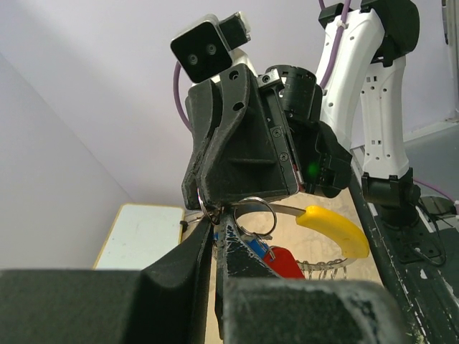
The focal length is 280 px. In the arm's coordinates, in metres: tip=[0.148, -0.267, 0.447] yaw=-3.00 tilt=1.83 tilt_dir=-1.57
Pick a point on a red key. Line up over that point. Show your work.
Red key: pixel (284, 264)
Going straight down, the gripper lands at: (217, 221)
Offset right in the image: about 0.018 m
Offset up in the image: about -0.001 m
Image right, in the arm's axes = (cos(yaw), sin(yaw)) = (cos(-3.00), sin(-3.00)) = (-0.990, -0.141)
Image up, in the arm's axes = (-sin(yaw), cos(yaw)) = (0.141, -0.990)
Move = offset right * image right + offset up * image up = 0.018 * (-0.990, -0.141) + (-0.001) * (0.141, -0.990) = (-0.018, -0.002) m
Goal = tip + move = (0.148, -0.267) + (-0.018, -0.002) = (0.130, -0.269) m
Distance to move = sqrt((-0.018)^2 + (-0.002)^2) = 0.018 m
Lined up already (within 0.02 m)? 0.018 < 0.02, so yes
